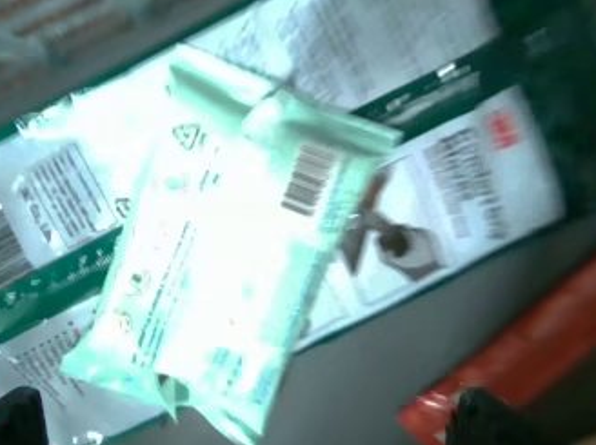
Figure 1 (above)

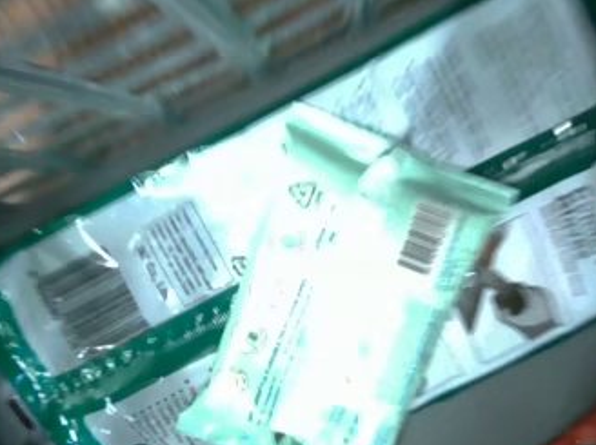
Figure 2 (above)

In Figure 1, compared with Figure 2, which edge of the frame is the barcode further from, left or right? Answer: right
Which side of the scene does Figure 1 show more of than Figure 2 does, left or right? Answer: right
